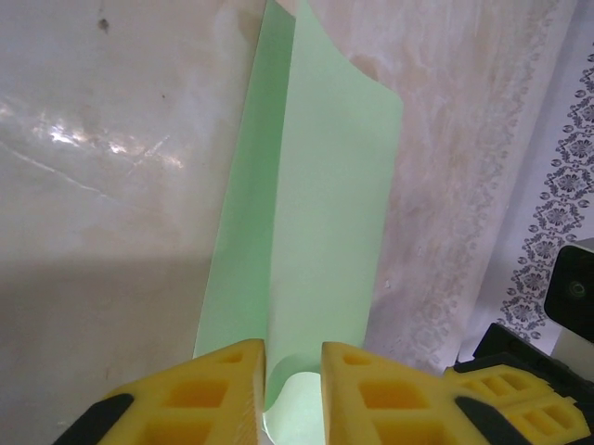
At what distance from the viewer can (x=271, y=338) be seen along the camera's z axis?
125mm

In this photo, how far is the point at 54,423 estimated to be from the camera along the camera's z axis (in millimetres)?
76

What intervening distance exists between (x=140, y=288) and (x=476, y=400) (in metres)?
0.072

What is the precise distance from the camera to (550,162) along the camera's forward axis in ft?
2.062

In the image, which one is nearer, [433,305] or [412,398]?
[412,398]

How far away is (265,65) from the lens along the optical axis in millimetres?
93

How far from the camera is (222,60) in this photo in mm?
84

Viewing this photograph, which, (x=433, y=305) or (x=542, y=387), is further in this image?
(x=433, y=305)

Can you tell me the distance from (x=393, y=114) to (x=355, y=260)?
0.067m

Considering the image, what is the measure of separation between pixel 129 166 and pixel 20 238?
23 mm

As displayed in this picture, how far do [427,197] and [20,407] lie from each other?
0.737 feet

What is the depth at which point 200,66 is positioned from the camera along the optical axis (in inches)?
3.14

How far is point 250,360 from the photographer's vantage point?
0.257ft

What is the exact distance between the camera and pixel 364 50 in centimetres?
12.8

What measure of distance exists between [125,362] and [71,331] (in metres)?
0.018

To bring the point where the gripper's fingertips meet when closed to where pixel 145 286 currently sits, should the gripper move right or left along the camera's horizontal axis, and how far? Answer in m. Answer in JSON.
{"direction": "left", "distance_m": 0.035}

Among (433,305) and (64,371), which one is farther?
(433,305)

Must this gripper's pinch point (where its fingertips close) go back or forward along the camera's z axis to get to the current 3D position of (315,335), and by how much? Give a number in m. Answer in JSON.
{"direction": "forward", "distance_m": 0.062}

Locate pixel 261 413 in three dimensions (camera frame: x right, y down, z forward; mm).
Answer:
(-7, 44, 85)

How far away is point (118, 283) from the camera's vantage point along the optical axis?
7.9 cm

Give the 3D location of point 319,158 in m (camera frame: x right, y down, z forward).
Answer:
(0.010, -0.022, 0.121)

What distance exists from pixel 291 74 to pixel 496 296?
0.704 m

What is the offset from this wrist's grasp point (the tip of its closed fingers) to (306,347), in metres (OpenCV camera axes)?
(0.006, 0.016, 0.056)

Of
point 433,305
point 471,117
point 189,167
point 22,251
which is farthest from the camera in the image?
point 433,305

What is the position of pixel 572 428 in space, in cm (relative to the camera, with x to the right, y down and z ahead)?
(10.6, 7.6, 13.6)

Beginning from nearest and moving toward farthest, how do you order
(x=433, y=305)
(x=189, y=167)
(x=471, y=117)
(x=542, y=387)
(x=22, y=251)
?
(x=22, y=251) < (x=189, y=167) < (x=542, y=387) < (x=471, y=117) < (x=433, y=305)

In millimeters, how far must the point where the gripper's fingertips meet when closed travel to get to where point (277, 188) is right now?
48
